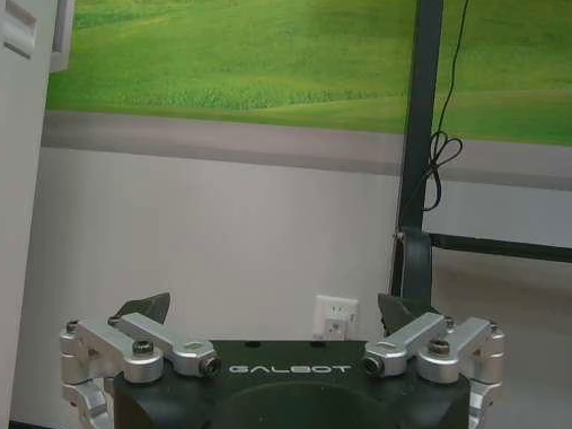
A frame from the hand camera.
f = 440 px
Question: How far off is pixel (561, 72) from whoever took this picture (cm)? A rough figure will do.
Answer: Approx. 88 cm

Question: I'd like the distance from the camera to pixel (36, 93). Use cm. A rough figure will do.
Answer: Approx. 72 cm

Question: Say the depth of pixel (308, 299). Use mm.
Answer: Approx. 914 mm

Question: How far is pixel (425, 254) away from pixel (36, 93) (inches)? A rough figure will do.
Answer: Approx. 27 in

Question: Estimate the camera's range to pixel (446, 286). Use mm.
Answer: Approx. 899 mm

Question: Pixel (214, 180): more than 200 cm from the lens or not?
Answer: No

